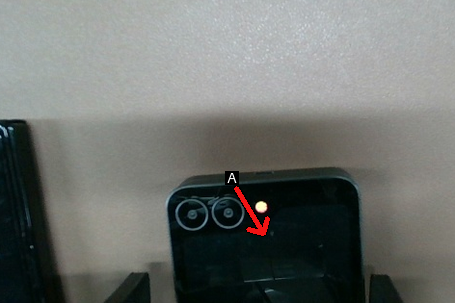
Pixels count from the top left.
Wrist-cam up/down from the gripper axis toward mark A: up
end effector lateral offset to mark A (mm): 3 right
